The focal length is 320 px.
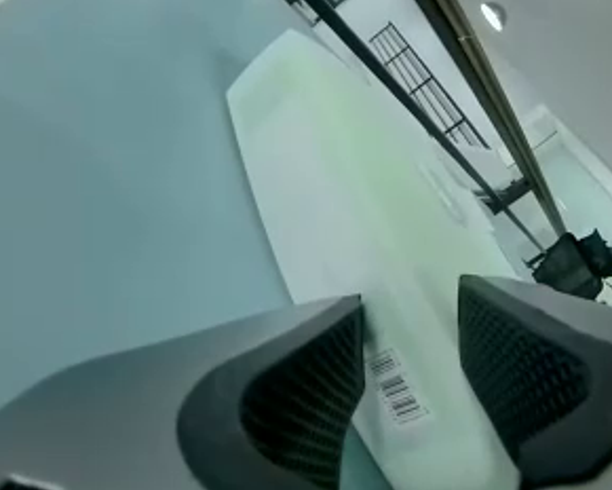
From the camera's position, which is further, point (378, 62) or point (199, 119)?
point (378, 62)

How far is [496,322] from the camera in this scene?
8.9 cm

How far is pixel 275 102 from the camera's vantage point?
136 mm

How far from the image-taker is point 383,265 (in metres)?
0.118

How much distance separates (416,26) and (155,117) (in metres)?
6.101

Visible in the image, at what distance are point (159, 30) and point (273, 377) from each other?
169mm

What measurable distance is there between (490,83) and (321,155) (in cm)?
81.0

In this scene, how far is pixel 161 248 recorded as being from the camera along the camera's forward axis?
0.341ft

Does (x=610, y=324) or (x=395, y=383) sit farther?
(x=395, y=383)

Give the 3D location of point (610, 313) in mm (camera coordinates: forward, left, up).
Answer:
(62, -75, -25)

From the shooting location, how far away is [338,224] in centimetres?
12.6

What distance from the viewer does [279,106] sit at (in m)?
0.135

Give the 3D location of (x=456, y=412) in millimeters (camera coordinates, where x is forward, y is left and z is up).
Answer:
(101, -45, -60)

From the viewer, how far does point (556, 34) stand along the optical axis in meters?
2.418

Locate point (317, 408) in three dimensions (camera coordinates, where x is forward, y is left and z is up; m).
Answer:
(0.099, -0.001, -0.049)

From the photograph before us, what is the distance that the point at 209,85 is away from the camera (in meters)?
0.164

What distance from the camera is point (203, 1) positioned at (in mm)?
201

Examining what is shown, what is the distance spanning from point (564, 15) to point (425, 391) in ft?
13.755

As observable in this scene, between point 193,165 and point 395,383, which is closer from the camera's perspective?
point 395,383

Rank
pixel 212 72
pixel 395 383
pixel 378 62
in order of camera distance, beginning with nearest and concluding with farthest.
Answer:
pixel 395 383 < pixel 212 72 < pixel 378 62

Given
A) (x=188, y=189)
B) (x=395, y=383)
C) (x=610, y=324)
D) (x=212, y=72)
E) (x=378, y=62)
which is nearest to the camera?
(x=610, y=324)

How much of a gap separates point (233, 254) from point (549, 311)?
10.4 centimetres

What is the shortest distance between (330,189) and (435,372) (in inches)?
3.00
